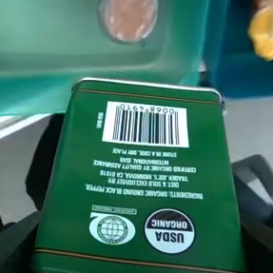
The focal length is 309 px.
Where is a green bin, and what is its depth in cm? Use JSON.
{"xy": [47, 80], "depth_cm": 25.0}
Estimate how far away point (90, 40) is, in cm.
24.5
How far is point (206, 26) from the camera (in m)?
0.190
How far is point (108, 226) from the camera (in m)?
0.083
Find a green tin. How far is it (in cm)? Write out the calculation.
Position in the image: (141, 200)
Edges: (45, 199), (239, 216)
Span in pixels = sqrt((239 - 45)^2 + (216 - 199)^2) = 195 px
Physical span ≈ 5.4 cm
Depth = focal length * physical span / span in pixels = 309 * 5.4 / 195 = 8.6 cm
